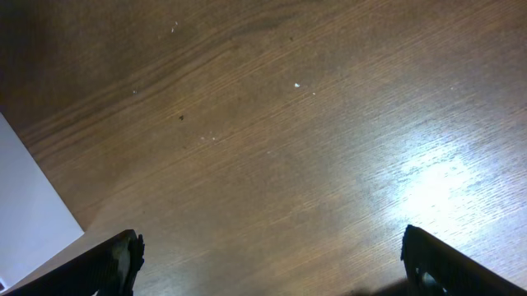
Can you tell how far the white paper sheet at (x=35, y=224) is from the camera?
About 26.0 cm.
